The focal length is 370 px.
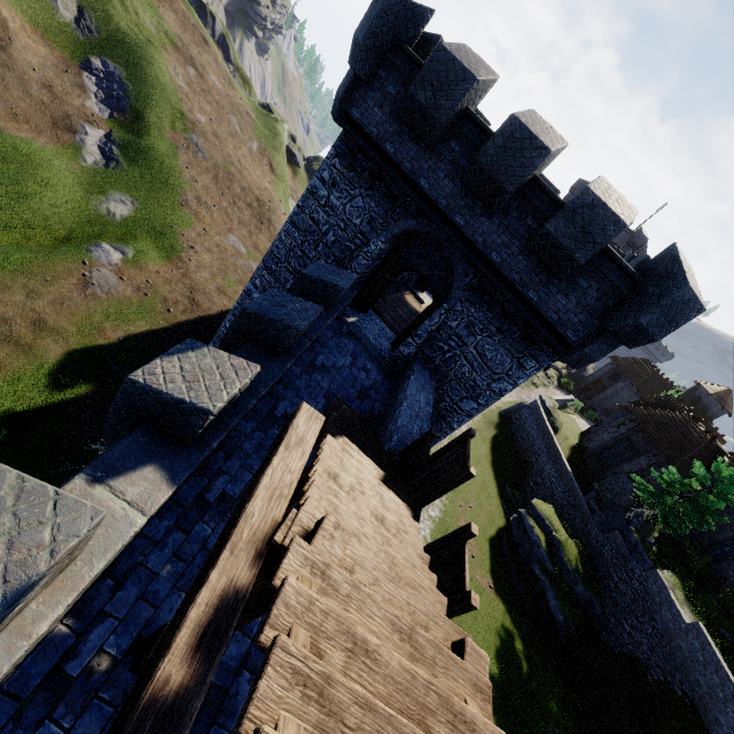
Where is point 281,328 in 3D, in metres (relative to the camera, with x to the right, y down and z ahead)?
(-1.76, -0.79, 7.58)

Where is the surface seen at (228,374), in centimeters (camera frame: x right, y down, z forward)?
(-212, 11, 563)

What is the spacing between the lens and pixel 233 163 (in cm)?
3406

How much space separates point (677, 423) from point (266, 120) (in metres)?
51.8

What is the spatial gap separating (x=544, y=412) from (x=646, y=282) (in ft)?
105

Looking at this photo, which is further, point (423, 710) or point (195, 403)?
point (195, 403)

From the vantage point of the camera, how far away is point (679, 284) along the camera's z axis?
8.42 meters

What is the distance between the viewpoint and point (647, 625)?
22.2 m

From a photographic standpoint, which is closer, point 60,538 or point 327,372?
point 60,538

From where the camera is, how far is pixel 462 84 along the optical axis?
9.08m

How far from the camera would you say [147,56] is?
31031 mm

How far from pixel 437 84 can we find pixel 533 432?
3313cm

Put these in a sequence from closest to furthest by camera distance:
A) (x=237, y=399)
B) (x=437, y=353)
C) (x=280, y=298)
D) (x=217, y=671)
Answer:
(x=217, y=671), (x=237, y=399), (x=280, y=298), (x=437, y=353)

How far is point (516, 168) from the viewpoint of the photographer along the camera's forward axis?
908 centimetres

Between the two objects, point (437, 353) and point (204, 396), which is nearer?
point (204, 396)

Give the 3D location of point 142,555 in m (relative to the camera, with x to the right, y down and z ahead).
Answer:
(-3.16, 2.66, 5.17)

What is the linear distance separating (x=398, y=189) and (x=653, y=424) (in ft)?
111

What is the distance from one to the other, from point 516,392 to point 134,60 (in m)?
52.2

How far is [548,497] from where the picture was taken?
1217 inches

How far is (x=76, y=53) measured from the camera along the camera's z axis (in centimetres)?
2806

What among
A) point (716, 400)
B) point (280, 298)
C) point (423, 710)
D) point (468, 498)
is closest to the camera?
point (423, 710)

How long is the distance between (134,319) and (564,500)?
33372 mm

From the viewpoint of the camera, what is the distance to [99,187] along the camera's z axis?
24.7 meters
